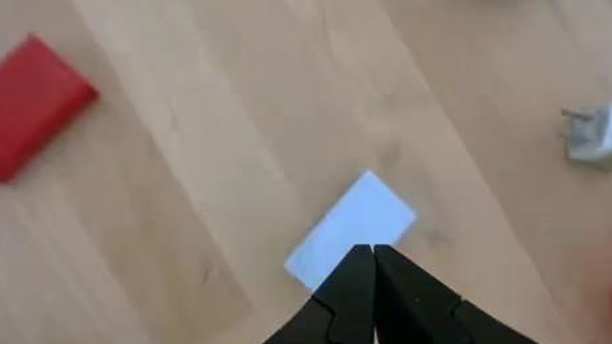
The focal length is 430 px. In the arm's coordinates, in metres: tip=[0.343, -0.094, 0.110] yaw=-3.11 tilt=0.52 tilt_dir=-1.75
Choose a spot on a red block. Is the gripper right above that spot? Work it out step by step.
Red block: pixel (2, 120)
Going straight down, the gripper lands at: (324, 256)
Gap right in the picture ≈ -0.146 m
Gap up in the picture ≈ 0.059 m
Picture right, in the arm's axes = (cos(yaw), sin(yaw)) = (cos(-3.11), sin(-3.11)) = (-1.000, -0.032)
Picture up, in the arm's axes = (-sin(yaw), cos(yaw)) = (0.032, -1.000)
Move = gap right * picture right + gap up * picture up = -0.146 * (-1.000, -0.032) + 0.059 * (0.032, -1.000) = (0.148, -0.054) m
Goal = tip + move = (0.343, -0.094) + (0.148, -0.054) = (0.491, -0.148) m
Length of the move = sqrt(0.148^2 + (-0.054)^2) = 0.158 m
Lined up (within 0.02 m)? 0.158 >= 0.02, so no
